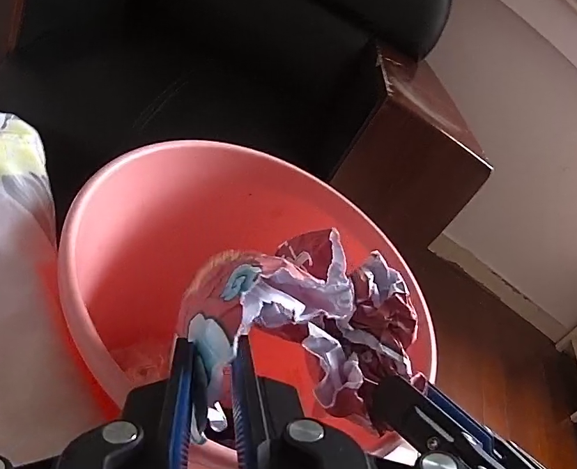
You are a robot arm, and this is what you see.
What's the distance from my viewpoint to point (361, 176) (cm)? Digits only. 56.7
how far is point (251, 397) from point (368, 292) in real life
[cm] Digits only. 10.4
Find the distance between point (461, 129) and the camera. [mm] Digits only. 601
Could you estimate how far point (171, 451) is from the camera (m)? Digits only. 0.071
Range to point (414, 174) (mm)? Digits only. 549
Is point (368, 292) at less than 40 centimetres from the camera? yes
